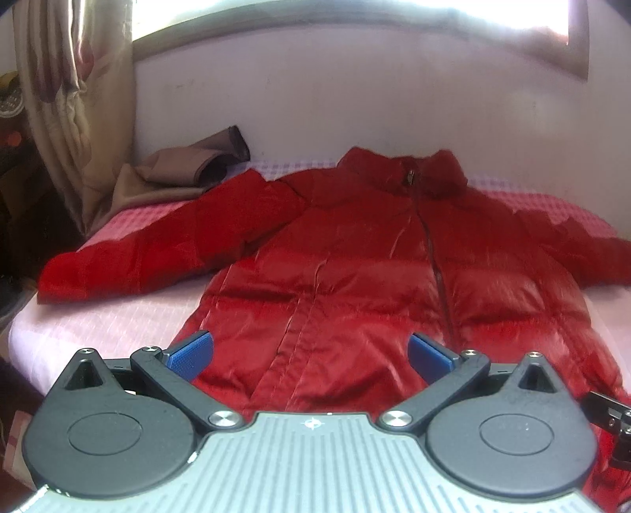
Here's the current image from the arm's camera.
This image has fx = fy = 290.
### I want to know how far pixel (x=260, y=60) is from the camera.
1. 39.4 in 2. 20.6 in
2

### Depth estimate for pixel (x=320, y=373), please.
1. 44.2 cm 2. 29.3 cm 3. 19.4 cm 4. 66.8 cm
3

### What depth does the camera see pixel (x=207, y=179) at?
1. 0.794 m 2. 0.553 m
2

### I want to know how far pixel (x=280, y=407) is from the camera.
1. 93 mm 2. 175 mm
2

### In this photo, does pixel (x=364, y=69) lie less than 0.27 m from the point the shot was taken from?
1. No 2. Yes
1

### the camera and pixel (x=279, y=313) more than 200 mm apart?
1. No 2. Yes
2

